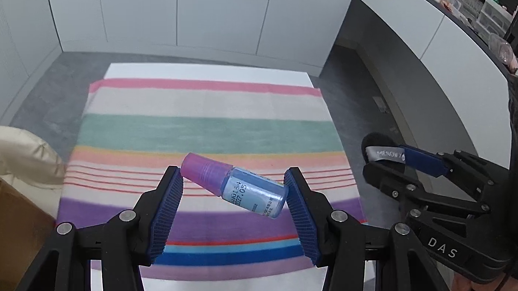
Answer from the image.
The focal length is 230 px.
Query: Would someone who claims the striped cloth located at <140, 126> lies right of the image centre be mistaken?
Result: Yes.
Query: After the wrist spins the camera 180 degrees about its viewing axis, where does the striped cloth located at <140, 126> appear, right or left?
Result: Right.
